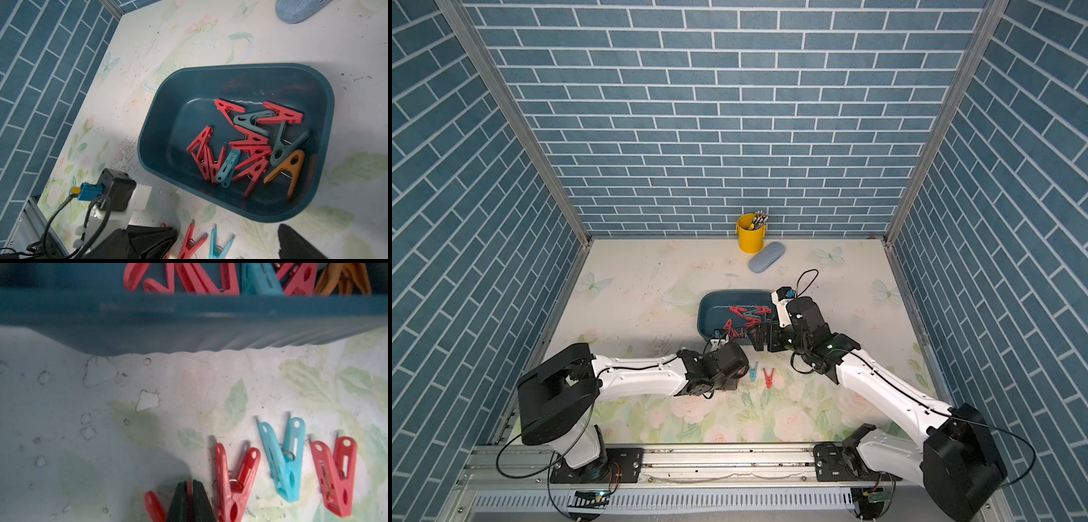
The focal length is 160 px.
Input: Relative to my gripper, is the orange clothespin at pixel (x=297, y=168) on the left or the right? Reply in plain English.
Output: My answer: right.
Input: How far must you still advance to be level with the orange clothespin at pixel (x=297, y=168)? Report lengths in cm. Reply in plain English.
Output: Something like 10 centimeters.
